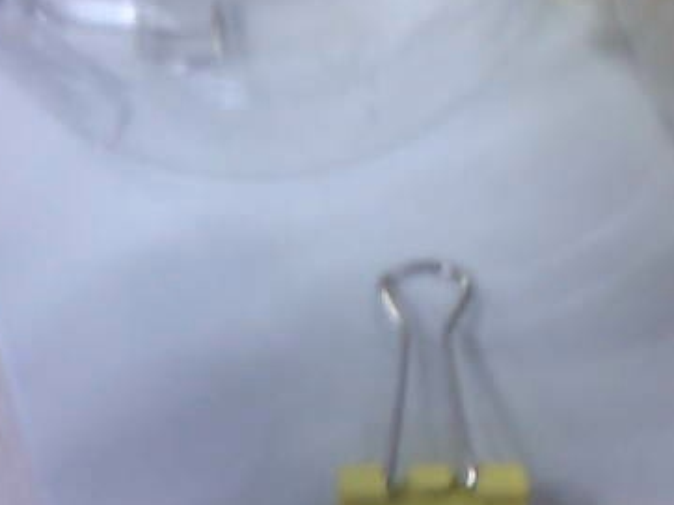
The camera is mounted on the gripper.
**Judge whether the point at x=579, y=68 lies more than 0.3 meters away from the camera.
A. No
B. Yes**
A

